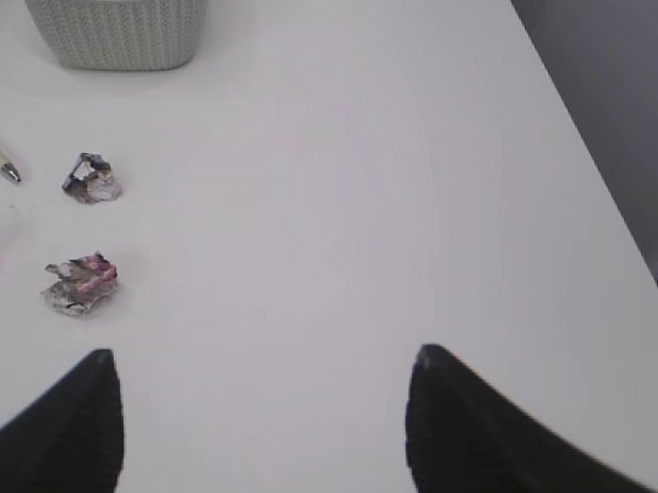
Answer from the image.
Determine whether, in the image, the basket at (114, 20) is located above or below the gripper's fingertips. above
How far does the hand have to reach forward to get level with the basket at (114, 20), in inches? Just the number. 15.9
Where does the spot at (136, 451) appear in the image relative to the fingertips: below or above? below
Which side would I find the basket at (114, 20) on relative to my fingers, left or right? left
